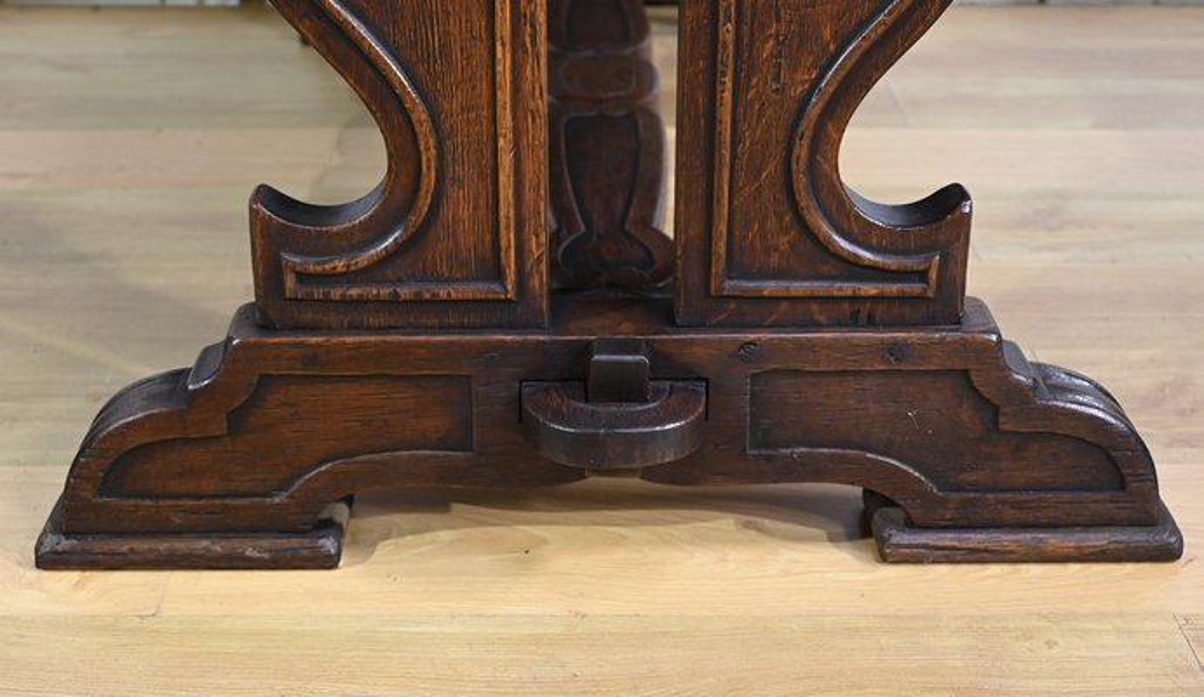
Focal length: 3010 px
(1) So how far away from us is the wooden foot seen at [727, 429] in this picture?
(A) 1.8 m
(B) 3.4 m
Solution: A
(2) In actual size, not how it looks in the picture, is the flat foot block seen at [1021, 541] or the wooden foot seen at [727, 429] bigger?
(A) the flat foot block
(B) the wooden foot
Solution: B
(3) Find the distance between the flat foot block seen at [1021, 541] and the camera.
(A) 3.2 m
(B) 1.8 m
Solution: B
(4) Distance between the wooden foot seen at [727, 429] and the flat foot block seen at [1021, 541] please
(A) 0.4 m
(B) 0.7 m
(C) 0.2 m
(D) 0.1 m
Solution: C
